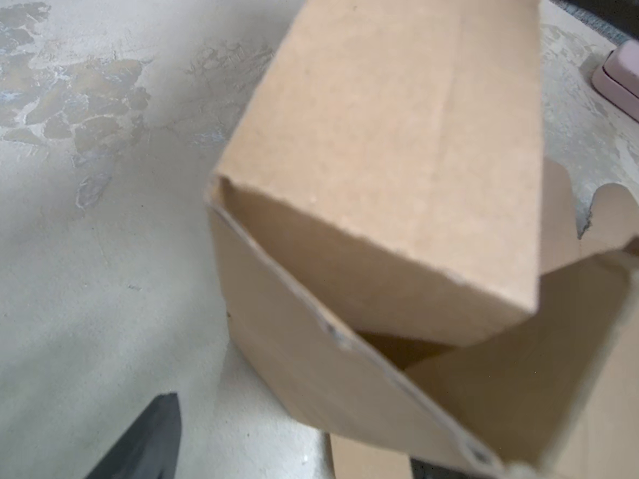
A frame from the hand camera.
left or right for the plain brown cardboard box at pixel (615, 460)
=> right
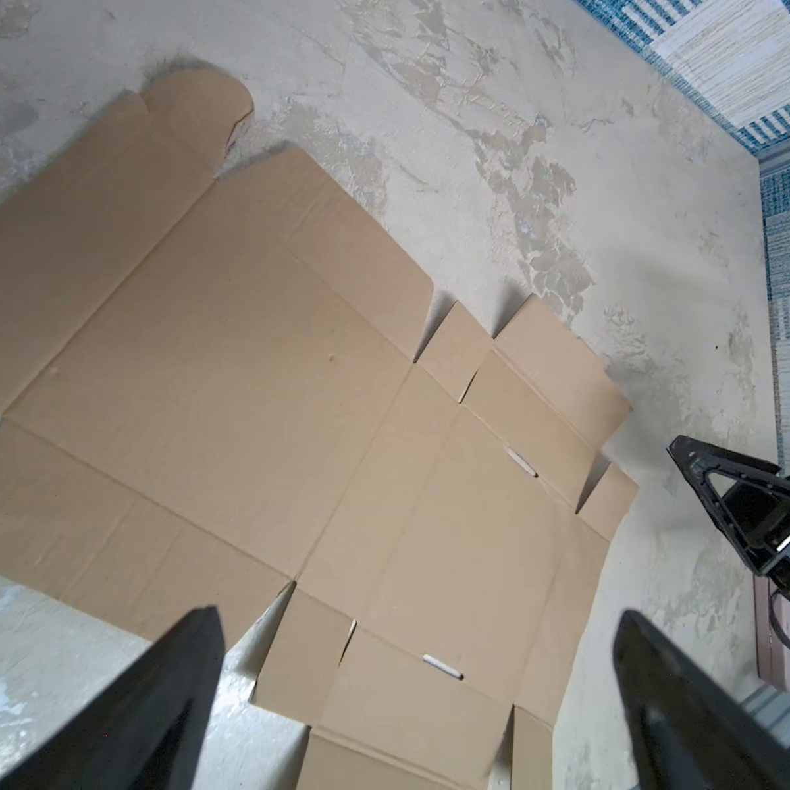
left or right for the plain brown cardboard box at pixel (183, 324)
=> left
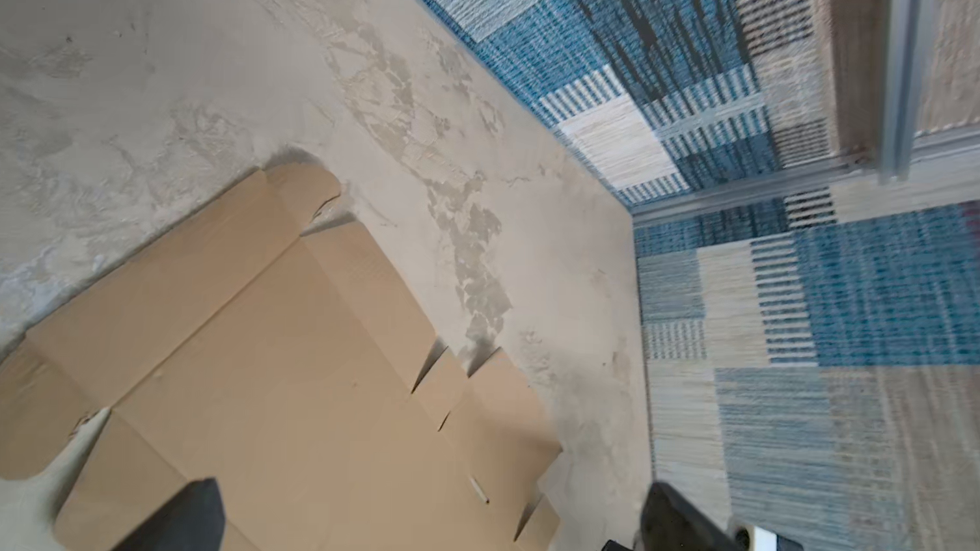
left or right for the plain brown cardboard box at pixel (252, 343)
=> left
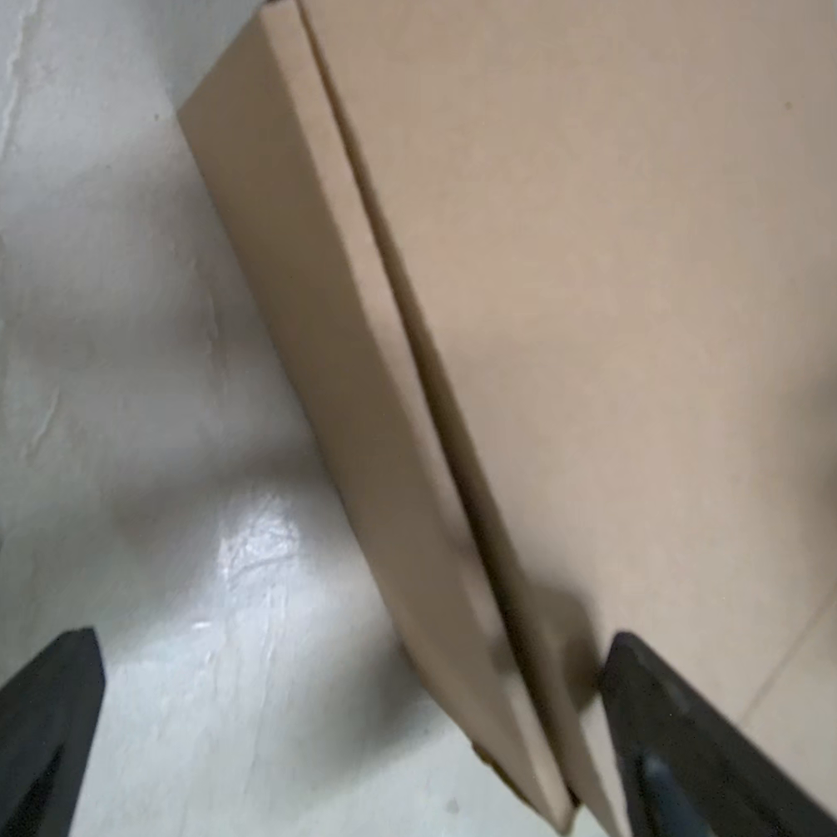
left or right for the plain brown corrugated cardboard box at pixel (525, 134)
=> right
